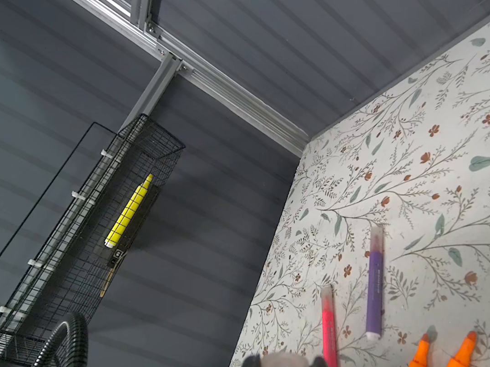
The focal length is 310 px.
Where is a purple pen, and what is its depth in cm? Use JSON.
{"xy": [376, 236], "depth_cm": 39.6}
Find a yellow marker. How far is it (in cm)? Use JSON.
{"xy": [140, 192], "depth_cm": 49.1}
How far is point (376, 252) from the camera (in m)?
0.38
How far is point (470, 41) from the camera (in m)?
0.43
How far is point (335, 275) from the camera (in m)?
0.45
